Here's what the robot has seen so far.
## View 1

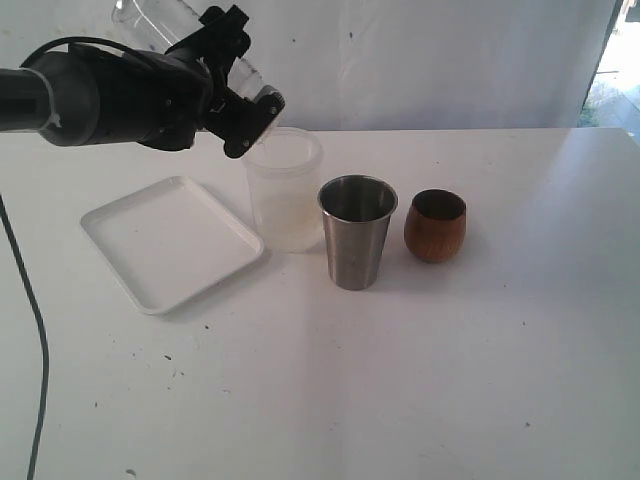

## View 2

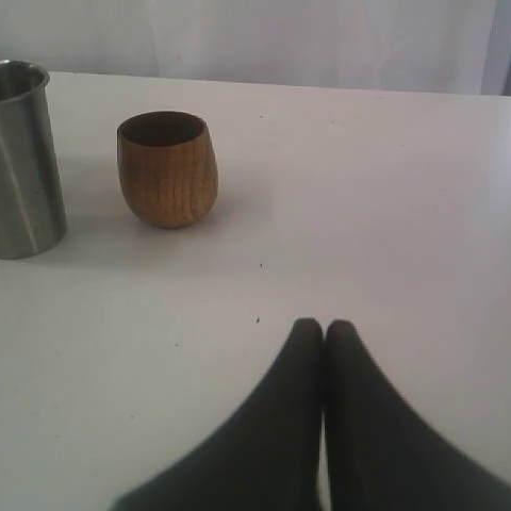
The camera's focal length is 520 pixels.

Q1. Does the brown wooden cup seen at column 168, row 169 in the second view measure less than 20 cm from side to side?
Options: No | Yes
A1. Yes

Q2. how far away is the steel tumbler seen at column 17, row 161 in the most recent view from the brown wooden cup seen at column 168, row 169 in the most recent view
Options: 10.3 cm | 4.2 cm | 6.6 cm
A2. 10.3 cm

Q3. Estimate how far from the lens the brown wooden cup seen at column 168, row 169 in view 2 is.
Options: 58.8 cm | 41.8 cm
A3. 41.8 cm

